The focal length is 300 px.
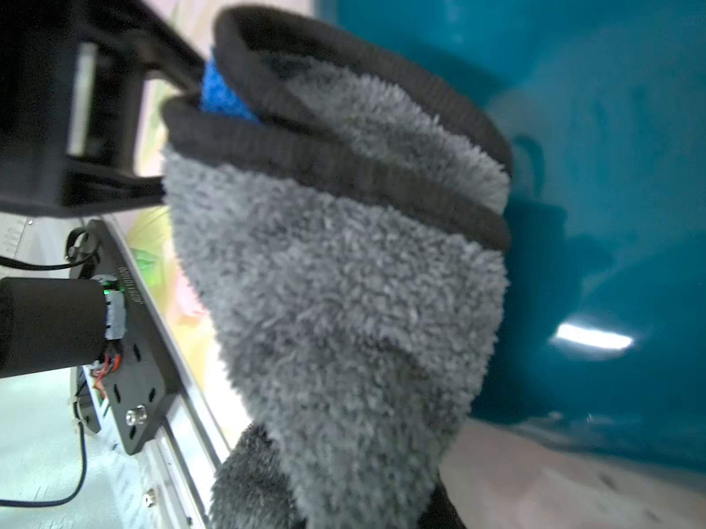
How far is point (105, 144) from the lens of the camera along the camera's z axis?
90 mm

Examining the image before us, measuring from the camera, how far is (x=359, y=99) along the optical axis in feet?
0.218

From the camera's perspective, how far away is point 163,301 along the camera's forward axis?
0.742 feet

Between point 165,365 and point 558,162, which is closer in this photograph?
point 558,162

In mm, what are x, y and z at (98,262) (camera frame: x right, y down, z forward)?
(-219, -2, 266)

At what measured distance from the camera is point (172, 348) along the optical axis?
0.215m

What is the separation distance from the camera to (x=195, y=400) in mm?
197

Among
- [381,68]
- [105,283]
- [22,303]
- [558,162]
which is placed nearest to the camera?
[381,68]

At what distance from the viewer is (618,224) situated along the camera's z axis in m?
0.079

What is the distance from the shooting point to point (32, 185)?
0.258ft

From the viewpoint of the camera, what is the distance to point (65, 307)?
0.713 feet

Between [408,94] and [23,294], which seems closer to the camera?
[408,94]

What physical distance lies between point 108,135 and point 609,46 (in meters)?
0.150

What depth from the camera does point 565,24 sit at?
0.089 metres

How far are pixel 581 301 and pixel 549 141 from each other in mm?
47

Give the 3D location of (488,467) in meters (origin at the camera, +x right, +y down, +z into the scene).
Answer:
(0.048, 0.068, 0.105)

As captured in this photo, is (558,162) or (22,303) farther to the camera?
(22,303)

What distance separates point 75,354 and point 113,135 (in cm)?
20.7

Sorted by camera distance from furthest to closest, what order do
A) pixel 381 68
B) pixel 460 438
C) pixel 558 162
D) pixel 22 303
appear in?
pixel 22 303
pixel 460 438
pixel 558 162
pixel 381 68

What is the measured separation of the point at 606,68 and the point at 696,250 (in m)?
0.054

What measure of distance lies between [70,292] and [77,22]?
213 mm

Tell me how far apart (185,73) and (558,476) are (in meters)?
0.171

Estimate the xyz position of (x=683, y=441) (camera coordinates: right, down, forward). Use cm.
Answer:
(9.0, 4.5, 7.7)
